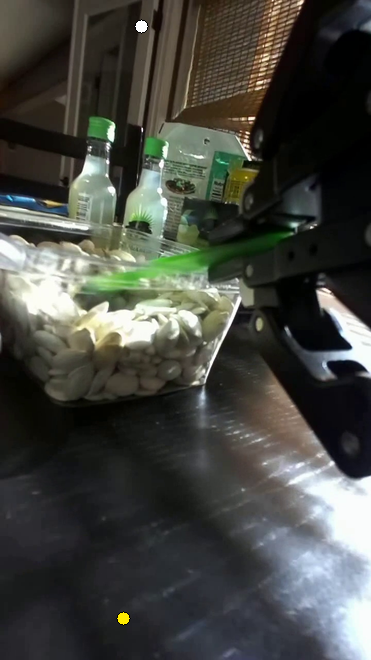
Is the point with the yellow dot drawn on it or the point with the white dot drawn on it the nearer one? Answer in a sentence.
The point with the yellow dot drawn on it is closer.
